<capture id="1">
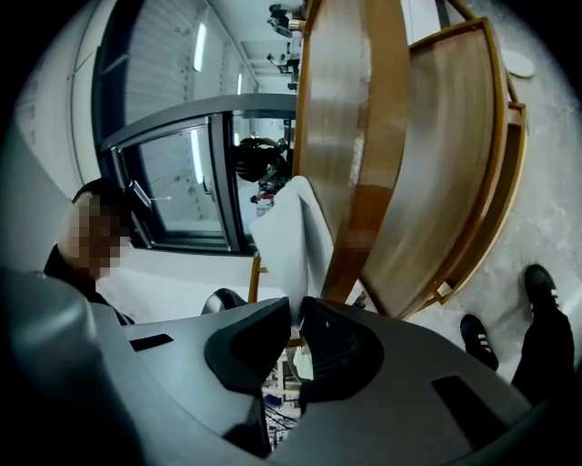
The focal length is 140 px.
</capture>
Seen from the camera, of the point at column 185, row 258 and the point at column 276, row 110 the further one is the point at column 185, row 258.
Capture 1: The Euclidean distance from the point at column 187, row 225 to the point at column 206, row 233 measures 7.4 inches.
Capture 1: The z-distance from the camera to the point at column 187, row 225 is 39.6 inches.
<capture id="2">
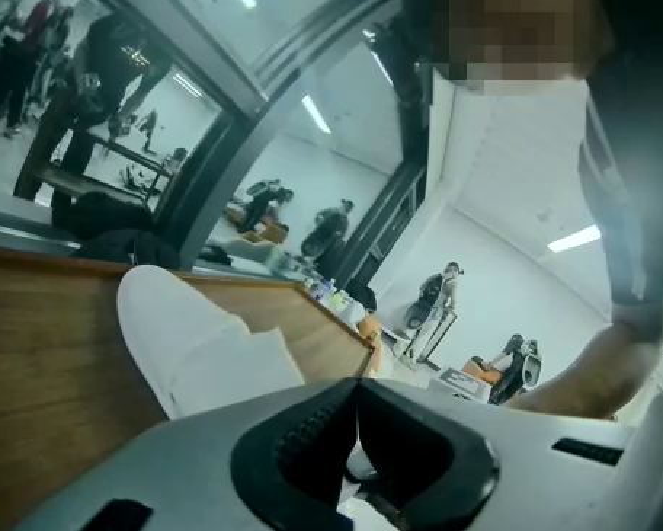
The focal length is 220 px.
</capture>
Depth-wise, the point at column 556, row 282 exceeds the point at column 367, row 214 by 26.5 inches.
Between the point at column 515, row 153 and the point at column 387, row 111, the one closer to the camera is the point at column 387, row 111.
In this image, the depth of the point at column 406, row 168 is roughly 88.4 inches.
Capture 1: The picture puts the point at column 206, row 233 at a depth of 41.6 inches.
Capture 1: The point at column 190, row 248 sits 37.2 inches from the camera.
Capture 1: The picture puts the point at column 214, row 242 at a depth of 39.4 inches.
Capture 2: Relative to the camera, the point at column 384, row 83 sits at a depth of 53.7 inches.
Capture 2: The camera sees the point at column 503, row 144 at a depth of 78.9 inches.
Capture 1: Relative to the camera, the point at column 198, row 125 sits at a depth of 19.7 inches.
